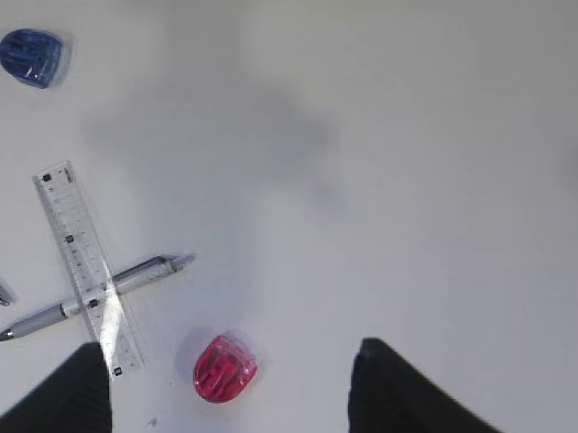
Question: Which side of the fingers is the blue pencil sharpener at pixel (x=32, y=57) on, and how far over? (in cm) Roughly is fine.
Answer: 13 cm left

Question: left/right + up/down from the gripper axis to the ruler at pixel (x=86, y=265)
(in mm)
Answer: 95 mm left, then 102 mm down

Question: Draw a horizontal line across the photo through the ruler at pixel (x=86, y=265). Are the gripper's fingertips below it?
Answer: Yes

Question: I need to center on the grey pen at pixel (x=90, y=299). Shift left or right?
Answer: Left

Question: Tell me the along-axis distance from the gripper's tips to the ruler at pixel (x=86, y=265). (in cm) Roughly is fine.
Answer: Roughly 25 cm

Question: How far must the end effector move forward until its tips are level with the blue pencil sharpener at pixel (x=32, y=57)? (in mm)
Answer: Roughly 311 mm

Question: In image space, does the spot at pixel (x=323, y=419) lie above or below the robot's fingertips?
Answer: Below

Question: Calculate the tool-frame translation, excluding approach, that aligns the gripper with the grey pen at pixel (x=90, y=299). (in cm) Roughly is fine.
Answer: 9 cm left, then 12 cm down

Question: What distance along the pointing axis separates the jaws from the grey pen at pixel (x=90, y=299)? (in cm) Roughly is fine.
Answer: Roughly 23 cm

